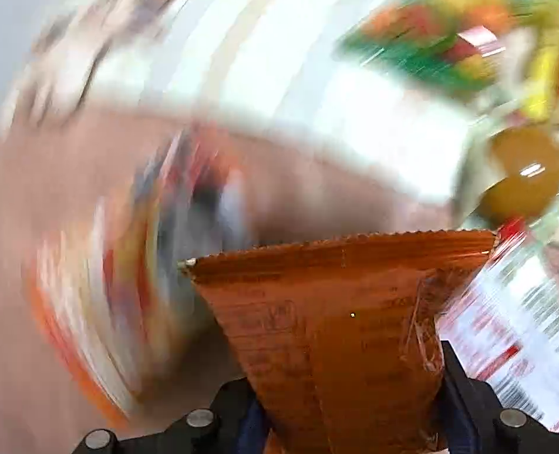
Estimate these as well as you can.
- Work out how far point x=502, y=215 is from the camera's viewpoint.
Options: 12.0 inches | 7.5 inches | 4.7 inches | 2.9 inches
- 4.7 inches
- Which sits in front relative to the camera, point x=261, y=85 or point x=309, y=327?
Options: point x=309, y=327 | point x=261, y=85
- point x=309, y=327
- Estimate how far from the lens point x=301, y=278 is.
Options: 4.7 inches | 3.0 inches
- 3.0 inches
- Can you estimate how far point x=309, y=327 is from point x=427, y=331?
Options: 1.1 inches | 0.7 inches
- 1.1 inches
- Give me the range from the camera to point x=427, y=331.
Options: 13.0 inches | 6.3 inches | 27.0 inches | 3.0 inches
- 3.0 inches
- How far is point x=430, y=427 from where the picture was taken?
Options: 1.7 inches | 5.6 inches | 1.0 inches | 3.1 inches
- 3.1 inches
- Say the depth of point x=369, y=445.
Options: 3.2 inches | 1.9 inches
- 3.2 inches
